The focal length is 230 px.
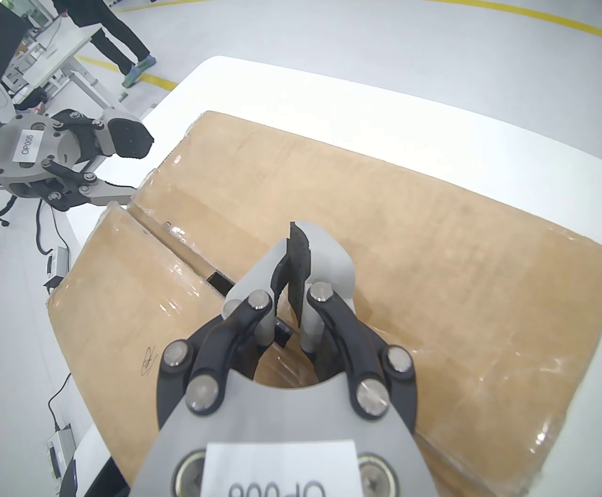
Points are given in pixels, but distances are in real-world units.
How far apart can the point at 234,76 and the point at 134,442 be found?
67.1cm

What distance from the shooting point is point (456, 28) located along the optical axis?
1213 mm

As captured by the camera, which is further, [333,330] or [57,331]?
[57,331]

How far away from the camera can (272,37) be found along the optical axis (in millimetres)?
1733

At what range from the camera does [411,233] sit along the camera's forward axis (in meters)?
0.117

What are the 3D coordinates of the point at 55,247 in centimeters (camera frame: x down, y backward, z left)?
(4.1, -142.6, 154.2)

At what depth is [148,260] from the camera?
0.159 metres

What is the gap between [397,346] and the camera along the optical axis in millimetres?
70

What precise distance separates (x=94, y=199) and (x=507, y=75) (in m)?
1.722

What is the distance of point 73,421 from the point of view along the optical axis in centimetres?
97.8

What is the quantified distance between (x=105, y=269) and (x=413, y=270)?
0.688 ft

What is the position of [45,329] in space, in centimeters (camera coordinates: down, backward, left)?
(52.1, -124.6, 143.5)

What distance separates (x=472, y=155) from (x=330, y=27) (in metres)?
1.947

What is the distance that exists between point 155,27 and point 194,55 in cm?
144.4

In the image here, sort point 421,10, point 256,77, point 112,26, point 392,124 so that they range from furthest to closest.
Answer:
point 112,26 → point 421,10 → point 256,77 → point 392,124

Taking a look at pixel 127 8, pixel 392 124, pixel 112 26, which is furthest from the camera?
pixel 127 8

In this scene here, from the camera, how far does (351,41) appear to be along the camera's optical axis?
1431mm

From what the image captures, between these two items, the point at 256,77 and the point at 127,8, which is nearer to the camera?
the point at 256,77

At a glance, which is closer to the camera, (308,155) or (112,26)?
(308,155)

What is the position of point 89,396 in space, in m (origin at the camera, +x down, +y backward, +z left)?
(0.100, -0.136, 0.128)

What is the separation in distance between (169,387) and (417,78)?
5.299 feet

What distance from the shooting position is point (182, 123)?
1.743 feet

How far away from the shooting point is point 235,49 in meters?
1.826
